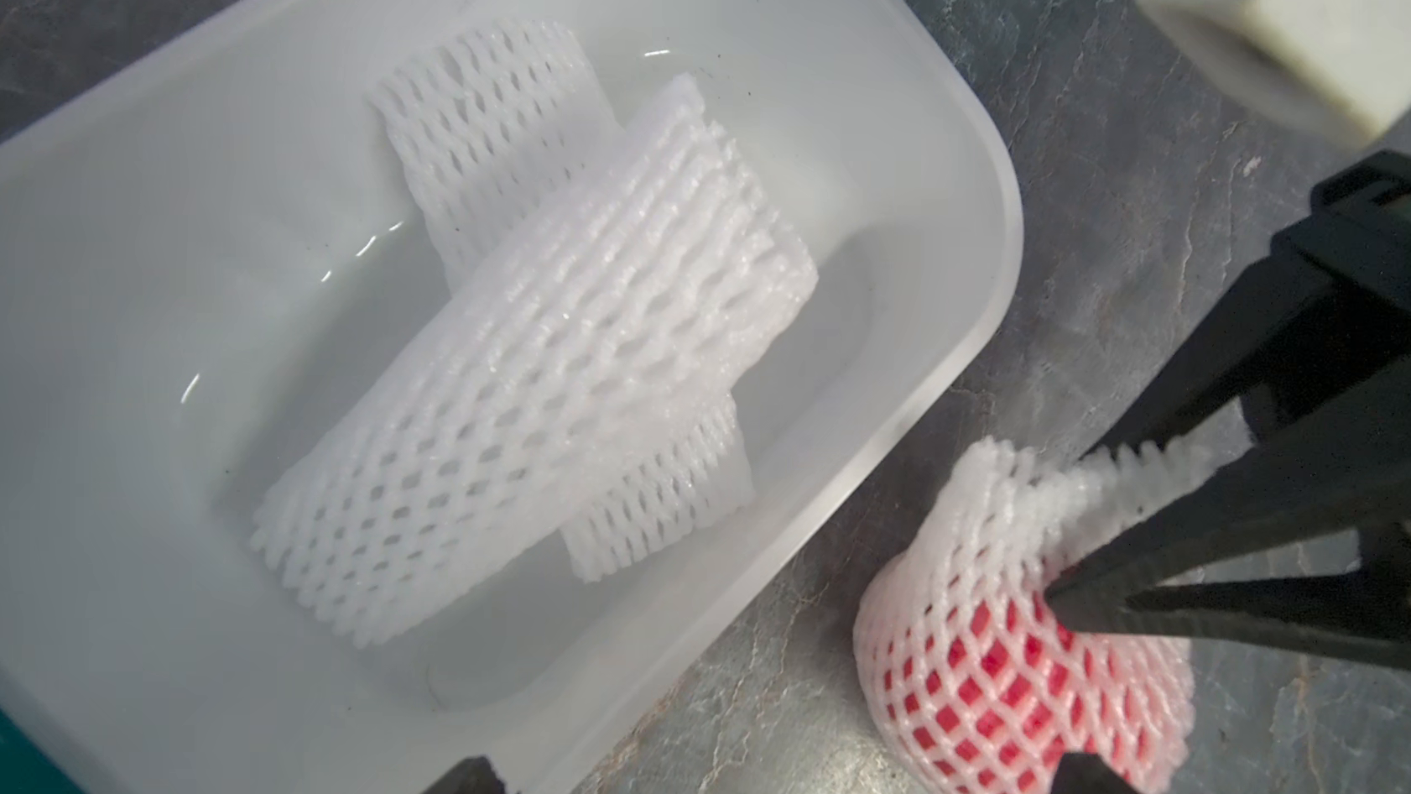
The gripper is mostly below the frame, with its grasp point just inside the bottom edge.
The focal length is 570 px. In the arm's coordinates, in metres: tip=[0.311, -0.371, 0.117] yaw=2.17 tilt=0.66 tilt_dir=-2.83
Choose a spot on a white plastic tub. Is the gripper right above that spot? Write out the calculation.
White plastic tub: at (198, 269)
Going straight down, the gripper lands at: (704, 677)
Offset right in the picture ≈ -0.137 m
Offset up in the picture ≈ 0.107 m
Picture right, in the arm's axes = (cos(yaw), sin(yaw)) = (cos(2.17), sin(2.17)) = (-0.564, 0.826)
Picture up, in the arm's axes = (-sin(yaw), cos(yaw)) = (-0.826, -0.564)
Move = offset right · picture right + offset up · picture up = -0.137 · (-0.564, 0.826) + 0.107 · (-0.826, -0.564) = (-0.011, -0.174) m
Goal = tip + move = (0.311, -0.371) + (-0.011, -0.174) = (0.300, -0.545) m
Length of the move = √((-0.011)² + (-0.174)²) = 0.174 m
Lined up (within 0.02 m)? 0.174 ≥ 0.02, so no
